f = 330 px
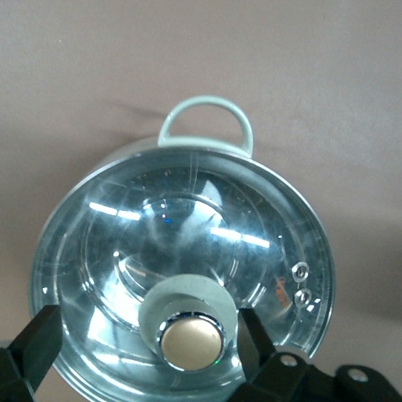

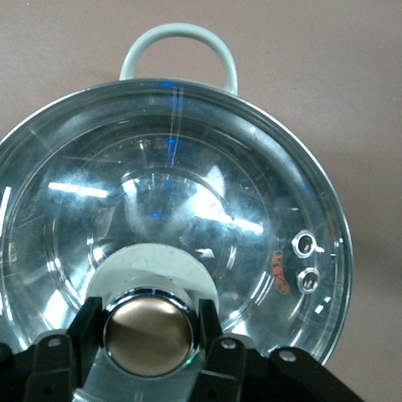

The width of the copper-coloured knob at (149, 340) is 38 mm.
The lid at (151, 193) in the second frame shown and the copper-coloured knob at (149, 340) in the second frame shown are 93 mm apart.
